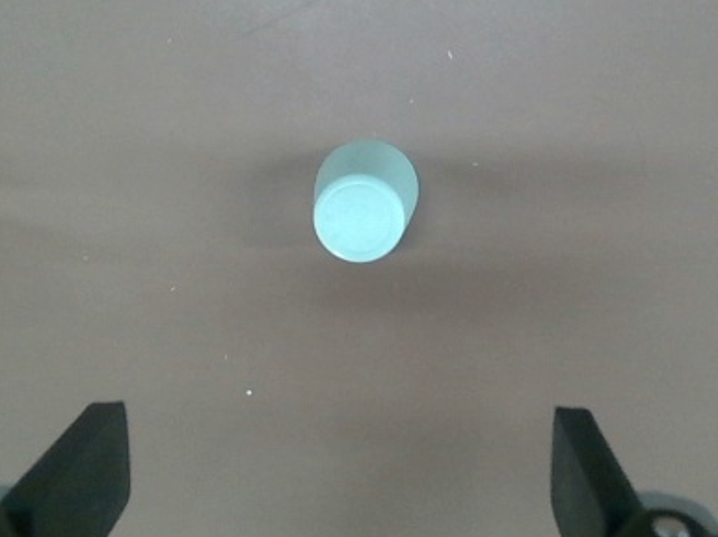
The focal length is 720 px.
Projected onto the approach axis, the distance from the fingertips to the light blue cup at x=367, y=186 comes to 27.7 centimeters.
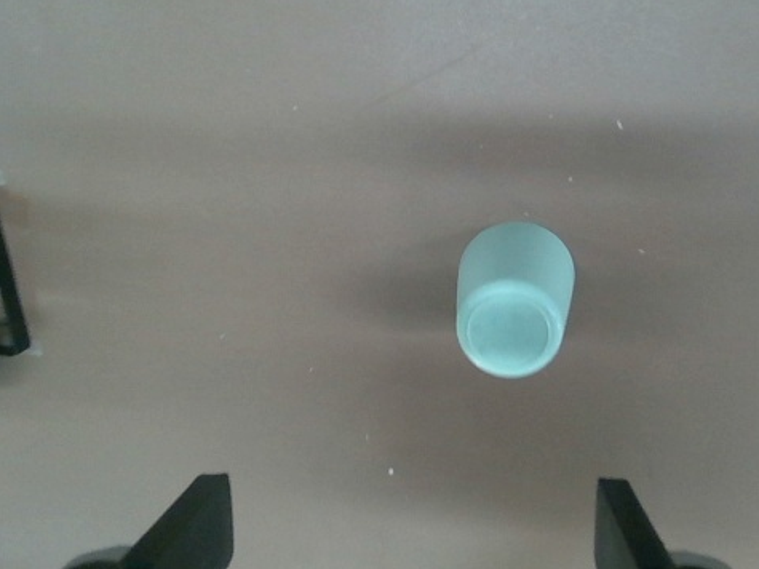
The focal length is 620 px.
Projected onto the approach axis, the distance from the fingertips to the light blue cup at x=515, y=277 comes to 16.6 centimeters.
